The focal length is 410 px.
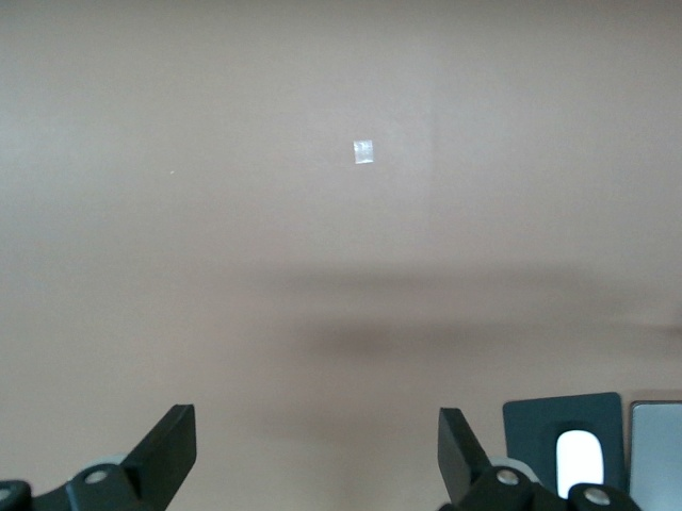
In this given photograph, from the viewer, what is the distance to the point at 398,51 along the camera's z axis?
1.746ft

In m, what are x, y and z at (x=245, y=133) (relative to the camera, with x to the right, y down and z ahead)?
(-0.138, -0.177, 0.575)

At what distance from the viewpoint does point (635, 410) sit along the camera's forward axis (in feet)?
1.843

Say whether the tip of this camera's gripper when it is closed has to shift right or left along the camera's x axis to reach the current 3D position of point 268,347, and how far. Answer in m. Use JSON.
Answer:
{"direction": "left", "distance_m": 0.105}

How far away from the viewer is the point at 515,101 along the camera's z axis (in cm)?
52.6

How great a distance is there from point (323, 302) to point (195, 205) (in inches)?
9.22

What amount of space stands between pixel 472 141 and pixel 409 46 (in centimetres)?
14.7

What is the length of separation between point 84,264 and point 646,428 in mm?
853

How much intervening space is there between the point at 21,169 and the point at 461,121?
2.137ft

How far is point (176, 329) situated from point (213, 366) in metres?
0.081

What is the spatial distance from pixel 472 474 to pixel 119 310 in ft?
2.153

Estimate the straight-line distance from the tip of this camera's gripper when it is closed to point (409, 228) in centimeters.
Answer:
43.1

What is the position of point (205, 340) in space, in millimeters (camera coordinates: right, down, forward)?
(-214, 123, 633)

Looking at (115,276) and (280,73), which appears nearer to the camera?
(280,73)

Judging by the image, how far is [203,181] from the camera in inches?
23.40

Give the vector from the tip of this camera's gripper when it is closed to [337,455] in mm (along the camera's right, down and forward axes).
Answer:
(-1, 240, 472)

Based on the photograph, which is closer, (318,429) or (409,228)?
(409,228)

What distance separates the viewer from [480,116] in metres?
0.534

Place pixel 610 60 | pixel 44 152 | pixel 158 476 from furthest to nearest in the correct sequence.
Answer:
pixel 44 152
pixel 610 60
pixel 158 476

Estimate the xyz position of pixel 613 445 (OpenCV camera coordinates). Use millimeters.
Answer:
(381, 263, 580)

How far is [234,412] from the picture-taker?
2.119 ft

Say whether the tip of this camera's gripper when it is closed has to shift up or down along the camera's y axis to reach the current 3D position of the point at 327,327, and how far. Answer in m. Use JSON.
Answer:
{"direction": "down", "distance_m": 0.036}

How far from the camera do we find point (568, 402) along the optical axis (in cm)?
57.9

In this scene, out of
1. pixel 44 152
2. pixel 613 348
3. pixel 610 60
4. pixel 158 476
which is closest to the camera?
pixel 158 476

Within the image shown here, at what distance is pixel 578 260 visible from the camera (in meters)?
0.550

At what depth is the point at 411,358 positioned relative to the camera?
0.599m

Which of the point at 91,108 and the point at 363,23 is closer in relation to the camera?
the point at 363,23
